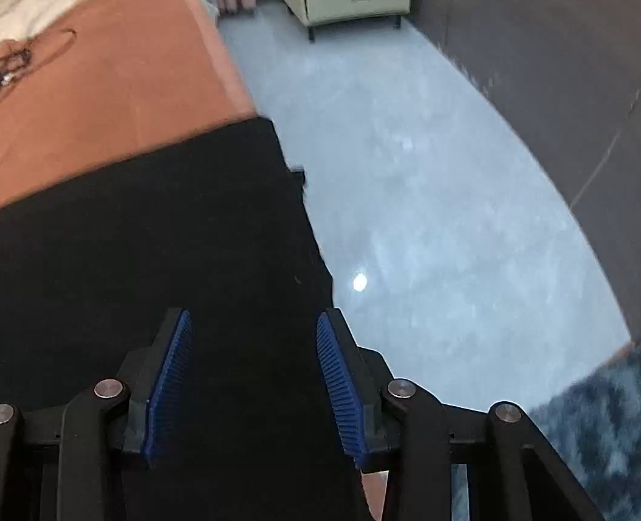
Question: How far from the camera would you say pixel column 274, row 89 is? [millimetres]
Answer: Approximately 1036 mm.

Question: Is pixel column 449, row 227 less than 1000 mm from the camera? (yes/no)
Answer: Yes.

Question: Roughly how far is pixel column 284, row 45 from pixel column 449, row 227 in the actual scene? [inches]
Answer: Approximately 31.2 in.

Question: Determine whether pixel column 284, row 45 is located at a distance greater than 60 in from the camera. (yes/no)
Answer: No.

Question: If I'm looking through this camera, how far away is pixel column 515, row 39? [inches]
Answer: Approximately 30.7 in.

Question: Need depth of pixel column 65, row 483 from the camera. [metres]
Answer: Approximately 0.046 m.

